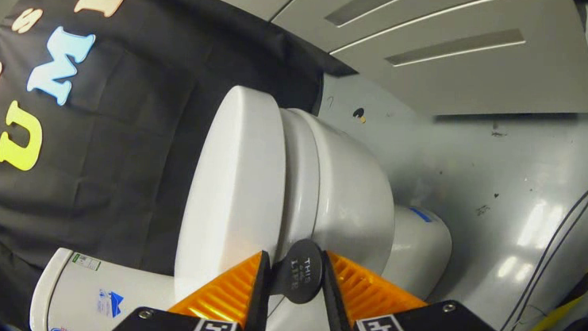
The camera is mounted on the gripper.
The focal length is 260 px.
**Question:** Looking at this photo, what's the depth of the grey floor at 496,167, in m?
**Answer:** roughly 0.39 metres

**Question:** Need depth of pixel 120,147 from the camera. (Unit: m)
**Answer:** roughly 0.81 metres

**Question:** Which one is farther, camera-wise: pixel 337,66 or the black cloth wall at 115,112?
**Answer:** pixel 337,66

